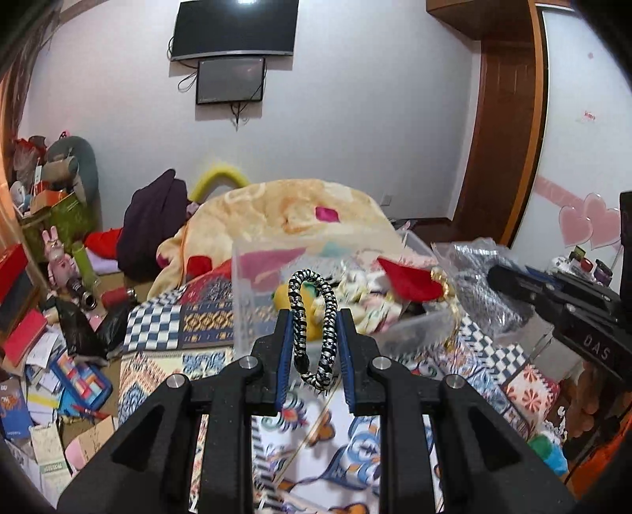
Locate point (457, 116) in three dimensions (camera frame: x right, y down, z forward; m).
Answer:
(1.299, -1.284, 1.697)

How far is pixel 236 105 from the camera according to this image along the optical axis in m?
1.207

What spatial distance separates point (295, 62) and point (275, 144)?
580mm

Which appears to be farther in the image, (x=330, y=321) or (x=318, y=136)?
(x=318, y=136)

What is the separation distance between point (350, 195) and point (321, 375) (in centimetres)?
87.5

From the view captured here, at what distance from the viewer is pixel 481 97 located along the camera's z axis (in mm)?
1518

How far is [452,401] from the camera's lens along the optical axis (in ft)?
0.183

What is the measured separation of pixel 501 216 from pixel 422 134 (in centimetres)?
98.0

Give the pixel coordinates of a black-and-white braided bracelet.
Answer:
[311, 274]

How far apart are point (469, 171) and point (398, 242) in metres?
2.223

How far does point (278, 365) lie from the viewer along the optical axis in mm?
82

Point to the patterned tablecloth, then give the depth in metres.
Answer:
(157, 324), 0.258 metres

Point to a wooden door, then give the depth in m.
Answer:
(502, 138), 1.453 m

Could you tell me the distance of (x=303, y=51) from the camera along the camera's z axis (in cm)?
112.6

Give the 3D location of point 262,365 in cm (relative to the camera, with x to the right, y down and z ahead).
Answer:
(-1.9, 3.9, 7.8)

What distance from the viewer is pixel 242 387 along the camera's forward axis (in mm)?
67

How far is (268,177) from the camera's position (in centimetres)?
154.2

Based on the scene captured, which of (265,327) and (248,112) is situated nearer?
(265,327)

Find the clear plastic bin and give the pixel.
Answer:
(252, 300)

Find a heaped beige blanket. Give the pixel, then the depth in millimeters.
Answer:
[284, 213], 786 millimeters

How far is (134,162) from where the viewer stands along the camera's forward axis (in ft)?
3.732

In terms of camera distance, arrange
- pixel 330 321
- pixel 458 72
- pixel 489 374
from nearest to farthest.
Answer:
pixel 330 321 < pixel 489 374 < pixel 458 72
